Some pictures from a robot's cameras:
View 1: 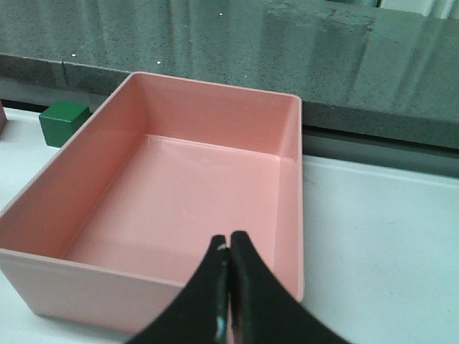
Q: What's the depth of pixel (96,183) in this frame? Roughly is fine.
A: 42 cm
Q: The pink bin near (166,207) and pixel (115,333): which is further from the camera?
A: The pink bin near (166,207)
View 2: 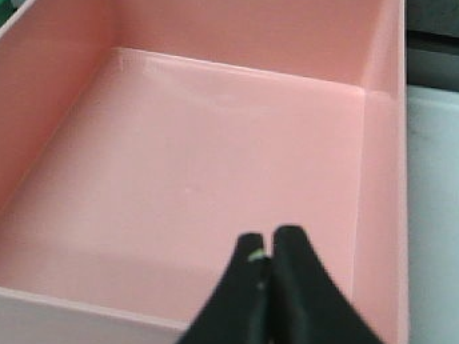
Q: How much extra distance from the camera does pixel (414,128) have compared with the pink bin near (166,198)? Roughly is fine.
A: 7 cm
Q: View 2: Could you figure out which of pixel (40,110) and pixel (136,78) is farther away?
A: Pixel (136,78)
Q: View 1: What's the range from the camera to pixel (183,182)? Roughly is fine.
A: 47 cm
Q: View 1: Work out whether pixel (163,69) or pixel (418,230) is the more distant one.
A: Pixel (163,69)
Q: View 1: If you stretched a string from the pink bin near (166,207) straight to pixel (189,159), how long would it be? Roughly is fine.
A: 10 cm
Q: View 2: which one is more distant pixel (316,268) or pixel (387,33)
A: Pixel (387,33)
